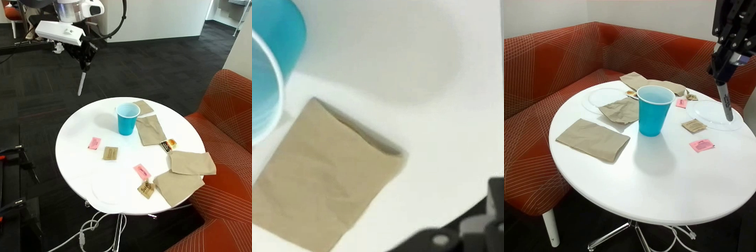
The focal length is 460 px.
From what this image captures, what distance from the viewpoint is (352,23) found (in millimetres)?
391

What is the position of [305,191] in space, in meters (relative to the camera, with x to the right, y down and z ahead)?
(-0.072, 0.066, 0.475)

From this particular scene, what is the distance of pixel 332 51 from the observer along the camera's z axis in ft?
1.33

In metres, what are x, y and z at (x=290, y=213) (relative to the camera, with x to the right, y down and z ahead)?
(-0.090, 0.092, 0.492)

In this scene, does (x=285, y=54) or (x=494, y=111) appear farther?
(x=494, y=111)

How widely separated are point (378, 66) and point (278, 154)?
0.13 meters

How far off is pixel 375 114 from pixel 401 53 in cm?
6.5

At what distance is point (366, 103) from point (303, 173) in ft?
0.33

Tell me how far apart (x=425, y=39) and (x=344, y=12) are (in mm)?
68

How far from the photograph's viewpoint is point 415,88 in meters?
0.41

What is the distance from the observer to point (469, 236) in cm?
12.8

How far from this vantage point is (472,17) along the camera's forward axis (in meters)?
0.37

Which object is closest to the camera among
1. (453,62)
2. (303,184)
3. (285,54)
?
(285,54)

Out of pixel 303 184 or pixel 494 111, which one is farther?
pixel 303 184

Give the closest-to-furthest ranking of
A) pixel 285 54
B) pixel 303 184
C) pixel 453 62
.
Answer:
1. pixel 285 54
2. pixel 453 62
3. pixel 303 184

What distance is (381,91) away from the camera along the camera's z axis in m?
0.42

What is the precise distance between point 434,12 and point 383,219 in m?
0.22

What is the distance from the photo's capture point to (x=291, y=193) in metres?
0.48

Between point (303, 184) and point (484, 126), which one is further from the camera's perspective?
point (303, 184)

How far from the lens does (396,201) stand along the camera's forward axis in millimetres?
475

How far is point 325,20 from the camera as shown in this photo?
0.39m

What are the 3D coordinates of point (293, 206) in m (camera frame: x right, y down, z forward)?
(-0.086, 0.083, 0.486)

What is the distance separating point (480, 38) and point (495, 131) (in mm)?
91
